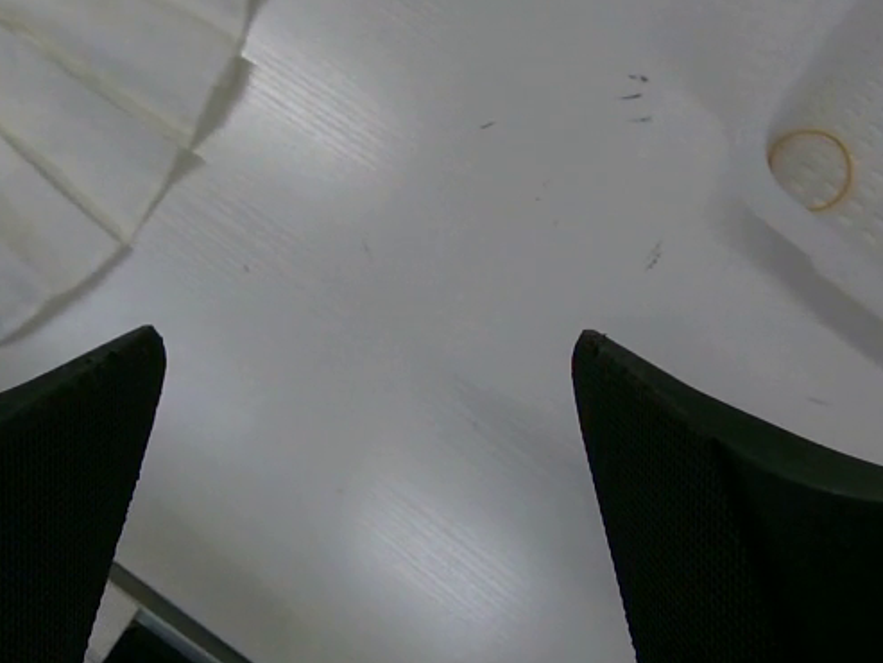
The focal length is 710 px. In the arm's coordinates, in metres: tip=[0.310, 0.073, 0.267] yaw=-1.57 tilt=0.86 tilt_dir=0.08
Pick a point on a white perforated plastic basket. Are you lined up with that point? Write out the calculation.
White perforated plastic basket: pixel (865, 74)
Going straight down, the gripper lands at: (425, 279)
Gap right in the image: about 0.235 m
Gap up in the image: about 0.112 m
Image right, in the arm's axes = (cos(yaw), sin(yaw)) = (cos(-1.57), sin(-1.57)) = (0.001, -1.000)
Image up, in the arm's axes = (-sin(yaw), cos(yaw)) = (1.000, 0.001)
Move = gap right * image right + gap up * image up = 0.235 * (0.001, -1.000) + 0.112 * (1.000, 0.001) = (0.112, -0.235) m
Goal = tip + move = (0.310, 0.073) + (0.112, -0.235) = (0.422, -0.162) m
Distance to move = sqrt(0.112^2 + (-0.235)^2) = 0.260 m
Lined up (within 0.02 m)? 0.260 >= 0.02, so no
